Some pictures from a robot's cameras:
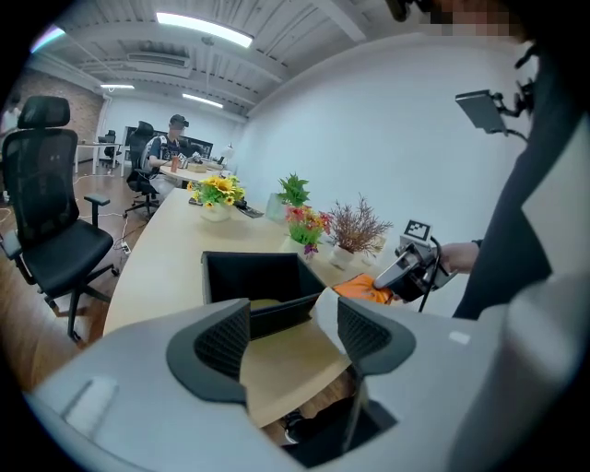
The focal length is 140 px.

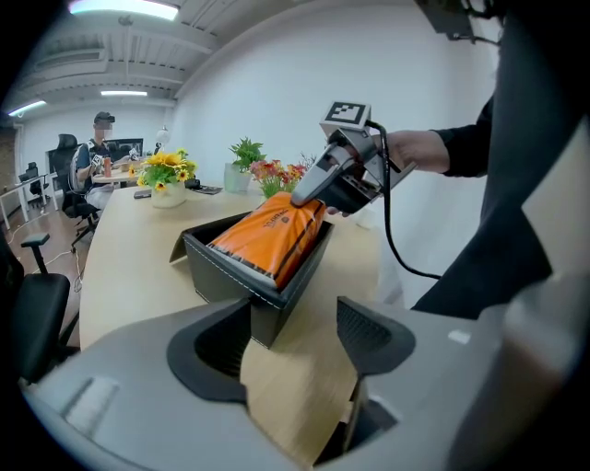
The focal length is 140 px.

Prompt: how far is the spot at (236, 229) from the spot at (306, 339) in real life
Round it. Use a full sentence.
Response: Between the spot at (306, 339) and the spot at (236, 229), the distance is 15 cm.

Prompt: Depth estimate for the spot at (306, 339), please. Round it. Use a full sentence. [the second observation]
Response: Measured from the camera, the spot at (306, 339) is 14 cm away.

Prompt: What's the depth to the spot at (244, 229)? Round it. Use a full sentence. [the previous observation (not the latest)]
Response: Relative to the camera, the spot at (244, 229) sits at a depth of 56 cm.

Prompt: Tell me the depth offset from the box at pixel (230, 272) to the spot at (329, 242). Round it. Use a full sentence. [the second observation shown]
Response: Along the optical axis, the spot at (329, 242) lies beyond the box at pixel (230, 272) by 30 cm.

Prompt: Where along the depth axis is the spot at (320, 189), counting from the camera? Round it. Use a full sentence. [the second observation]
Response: Judging by eye, the spot at (320, 189) is 19 cm from the camera.

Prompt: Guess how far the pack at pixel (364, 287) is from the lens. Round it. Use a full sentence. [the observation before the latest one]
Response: The range from the camera to the pack at pixel (364, 287) is 23 cm.

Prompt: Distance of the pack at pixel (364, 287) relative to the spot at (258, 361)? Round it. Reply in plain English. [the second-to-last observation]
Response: Straight-line distance, the spot at (258, 361) to the pack at pixel (364, 287): 22 cm.

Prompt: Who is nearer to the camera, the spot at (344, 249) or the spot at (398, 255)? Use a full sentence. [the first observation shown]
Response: Of the spot at (344, 249) and the spot at (398, 255), the one in front from the camera's view is the spot at (398, 255).

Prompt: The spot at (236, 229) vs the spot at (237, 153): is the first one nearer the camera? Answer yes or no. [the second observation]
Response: Yes.

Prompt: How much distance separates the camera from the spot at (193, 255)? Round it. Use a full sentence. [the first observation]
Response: From where the picture was taken, the spot at (193, 255) is about 31 cm away.

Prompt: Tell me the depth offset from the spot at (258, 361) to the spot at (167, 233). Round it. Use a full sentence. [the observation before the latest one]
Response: The front-to-back separation from the spot at (258, 361) back to the spot at (167, 233) is 16 cm.

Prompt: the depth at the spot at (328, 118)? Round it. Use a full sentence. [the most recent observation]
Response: The z-distance from the camera to the spot at (328, 118) is 16 cm.

